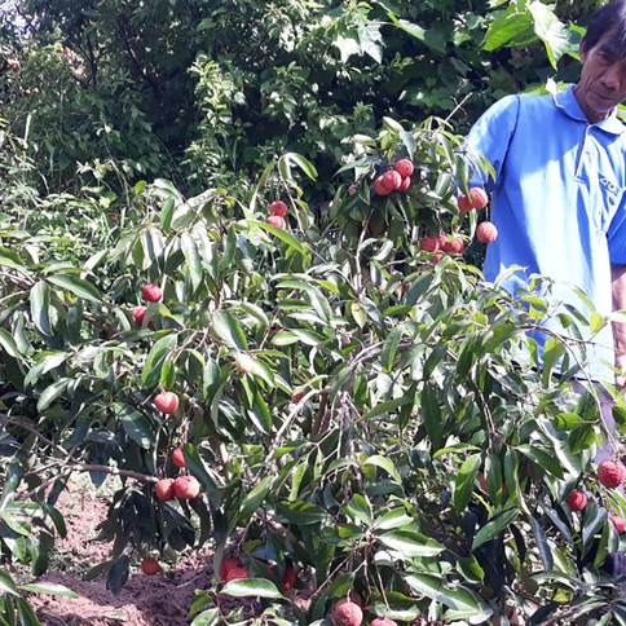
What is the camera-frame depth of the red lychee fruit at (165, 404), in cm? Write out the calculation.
Edges: (153, 403), (179, 403)
Actual span across the view ≈ 4.7 cm
Apparent span = 179 − 153 = 26 px
Focal length ≈ 940 px
Depth = focal length × actual span / apparent span = 940 × 4.7 / 26 = 169.9 cm
